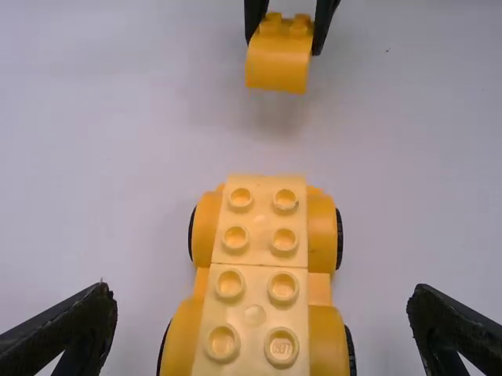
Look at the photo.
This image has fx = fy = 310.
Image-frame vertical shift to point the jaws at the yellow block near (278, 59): Up
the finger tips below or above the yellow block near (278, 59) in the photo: Below
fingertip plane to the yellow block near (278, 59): 9.8 centimetres
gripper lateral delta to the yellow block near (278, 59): 1.0 centimetres right
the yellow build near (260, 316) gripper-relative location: 0.0 centimetres right, 0.0 centimetres down, 0.6 centimetres back
